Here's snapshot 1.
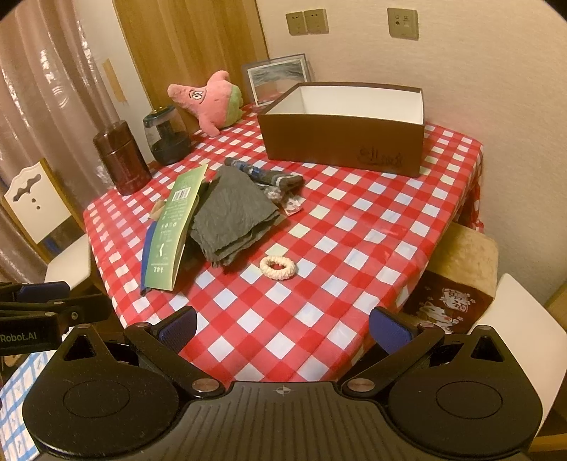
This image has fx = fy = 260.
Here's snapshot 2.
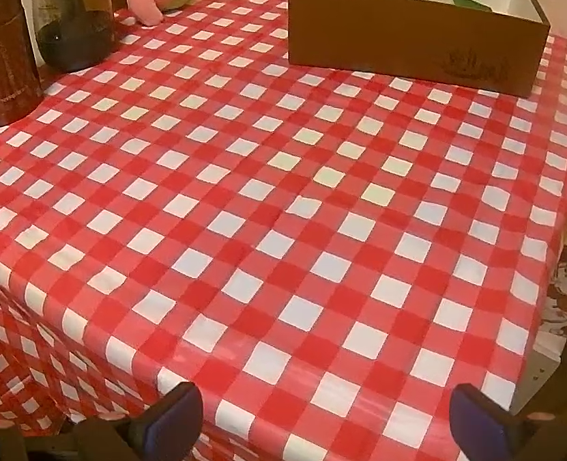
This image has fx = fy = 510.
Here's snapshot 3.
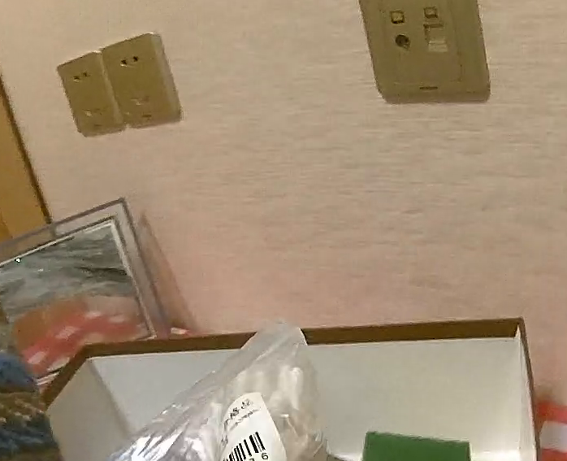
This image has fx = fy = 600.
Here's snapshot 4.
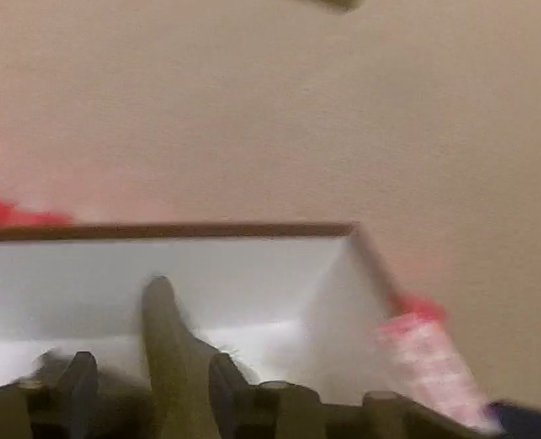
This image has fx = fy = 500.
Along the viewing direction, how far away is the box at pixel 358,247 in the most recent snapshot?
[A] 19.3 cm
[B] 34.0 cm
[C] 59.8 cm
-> [B] 34.0 cm
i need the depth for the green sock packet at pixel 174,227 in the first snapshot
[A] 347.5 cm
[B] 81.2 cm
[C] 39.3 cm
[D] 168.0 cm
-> [C] 39.3 cm
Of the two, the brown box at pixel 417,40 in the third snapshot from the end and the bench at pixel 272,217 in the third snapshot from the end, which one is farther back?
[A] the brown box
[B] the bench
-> [A] the brown box
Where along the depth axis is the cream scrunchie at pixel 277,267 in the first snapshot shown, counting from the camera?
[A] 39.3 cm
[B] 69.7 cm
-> [A] 39.3 cm
